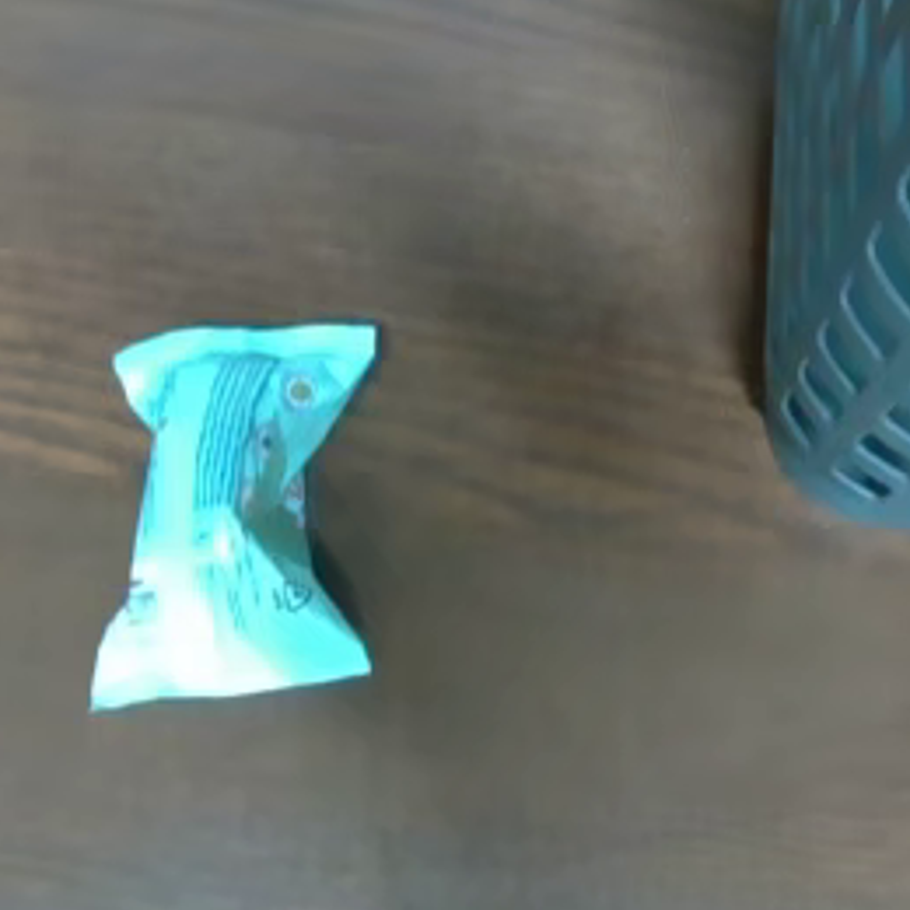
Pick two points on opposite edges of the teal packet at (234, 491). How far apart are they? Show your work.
Real size ≈ 11.4 cm
Edge pixels: (230, 694), (238, 330)
Apparent size = √((238 - 230)² + (694 - 330)²) = 364 px
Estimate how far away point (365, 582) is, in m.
0.370
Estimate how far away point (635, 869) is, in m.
0.348
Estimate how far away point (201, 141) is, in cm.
41.7
